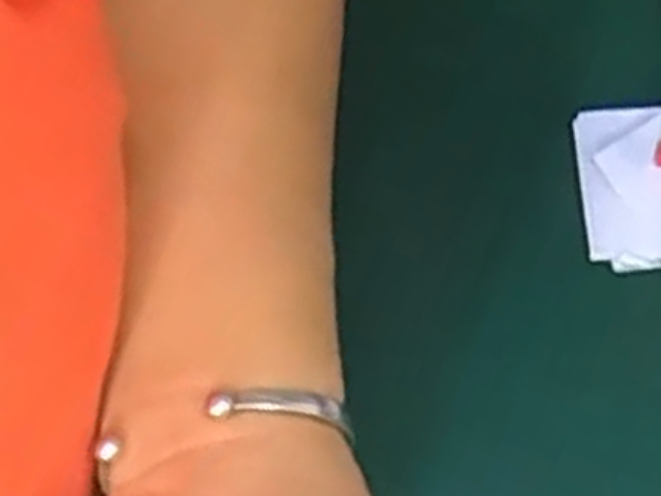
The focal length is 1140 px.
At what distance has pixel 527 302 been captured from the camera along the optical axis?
1.172 feet

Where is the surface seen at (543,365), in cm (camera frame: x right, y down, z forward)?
(6.7, 3.6, 34.9)

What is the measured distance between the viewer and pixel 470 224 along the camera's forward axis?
37.2 cm

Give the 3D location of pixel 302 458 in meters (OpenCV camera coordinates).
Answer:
(-0.005, 0.044, 0.245)

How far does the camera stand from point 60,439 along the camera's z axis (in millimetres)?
259

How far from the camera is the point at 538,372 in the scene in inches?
13.71

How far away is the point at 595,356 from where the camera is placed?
34.9cm

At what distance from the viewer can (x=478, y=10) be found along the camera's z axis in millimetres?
416

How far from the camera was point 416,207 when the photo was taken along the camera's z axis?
1.238 feet

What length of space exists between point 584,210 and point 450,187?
47 millimetres

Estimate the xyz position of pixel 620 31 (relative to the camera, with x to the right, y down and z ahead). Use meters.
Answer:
(0.108, -0.080, 0.408)

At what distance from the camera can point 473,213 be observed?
0.37 meters

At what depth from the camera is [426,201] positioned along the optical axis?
1.243 feet
